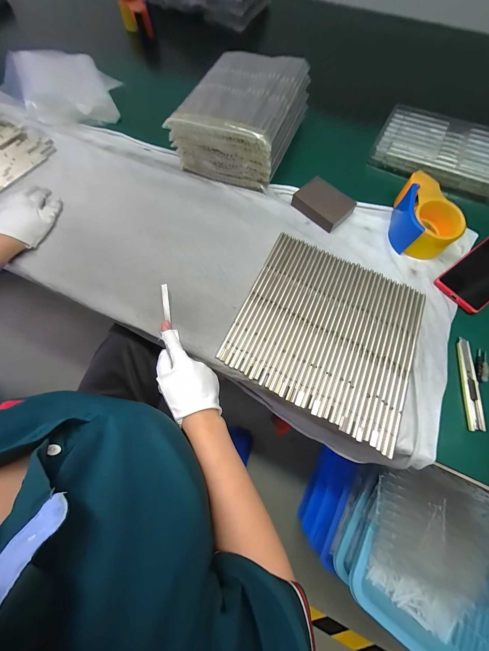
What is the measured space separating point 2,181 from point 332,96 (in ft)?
2.92

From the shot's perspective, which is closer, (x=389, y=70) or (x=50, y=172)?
(x=50, y=172)

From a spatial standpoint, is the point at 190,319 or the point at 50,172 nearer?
the point at 190,319

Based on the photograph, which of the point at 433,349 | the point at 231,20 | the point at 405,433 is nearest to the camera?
the point at 405,433

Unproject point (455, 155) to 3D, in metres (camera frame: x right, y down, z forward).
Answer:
(0.405, -0.326, 0.449)

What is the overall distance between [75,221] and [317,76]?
0.78 m

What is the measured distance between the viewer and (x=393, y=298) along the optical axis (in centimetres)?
37.7

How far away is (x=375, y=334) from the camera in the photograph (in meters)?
0.36

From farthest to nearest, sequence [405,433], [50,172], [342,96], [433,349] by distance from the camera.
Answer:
[342,96] > [50,172] > [433,349] > [405,433]

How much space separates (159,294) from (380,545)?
631 mm

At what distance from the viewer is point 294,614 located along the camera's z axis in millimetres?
206

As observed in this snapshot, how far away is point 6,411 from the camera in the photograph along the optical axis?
0.704 feet

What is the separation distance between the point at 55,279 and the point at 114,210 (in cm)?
18.0

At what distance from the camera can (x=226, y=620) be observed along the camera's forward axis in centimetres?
13.7

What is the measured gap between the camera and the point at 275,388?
12.89 inches

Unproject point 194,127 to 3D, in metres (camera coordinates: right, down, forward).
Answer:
(-0.082, -0.327, 0.386)

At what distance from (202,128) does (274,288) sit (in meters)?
0.29

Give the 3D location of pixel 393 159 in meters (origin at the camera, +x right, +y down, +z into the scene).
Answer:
(0.296, -0.332, 0.467)

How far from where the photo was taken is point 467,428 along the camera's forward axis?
31.1 cm

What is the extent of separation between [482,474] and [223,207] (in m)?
0.56

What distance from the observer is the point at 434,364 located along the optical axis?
1.090ft

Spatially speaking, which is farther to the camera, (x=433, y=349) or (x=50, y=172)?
(x=50, y=172)

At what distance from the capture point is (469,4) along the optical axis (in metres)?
1.05
